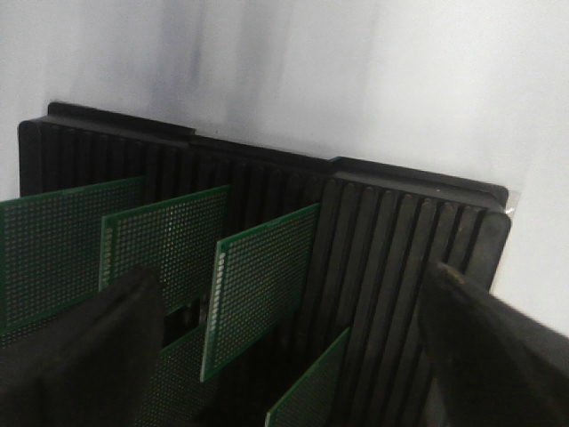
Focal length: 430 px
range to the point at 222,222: 22.8 cm.
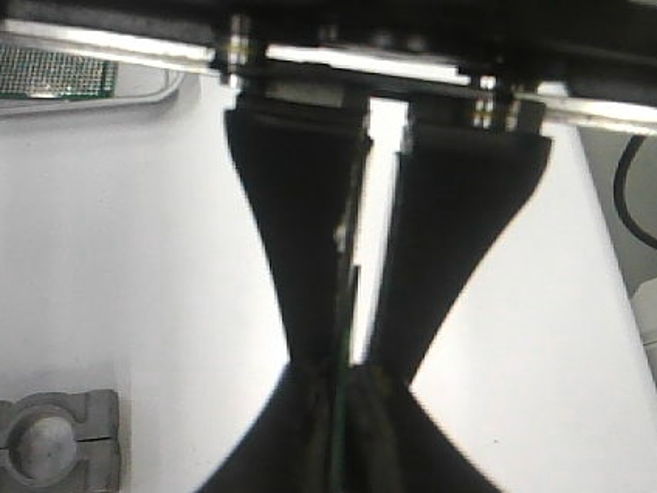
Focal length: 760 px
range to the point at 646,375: 31.6 cm.
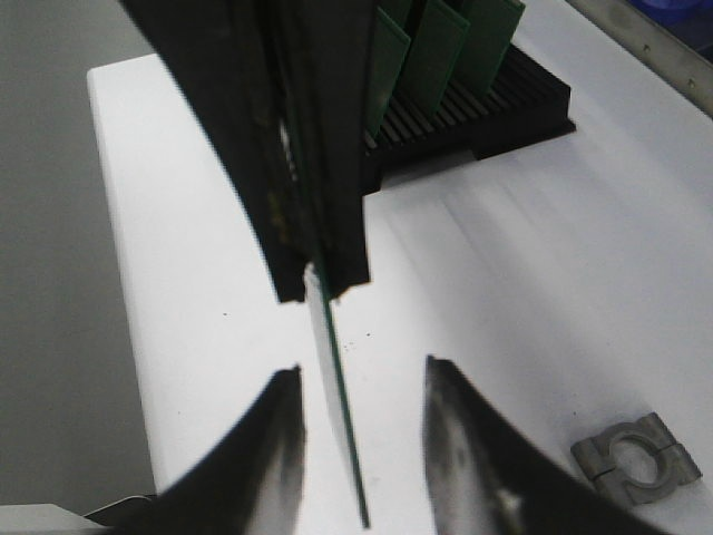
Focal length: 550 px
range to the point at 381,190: 42.7 cm.
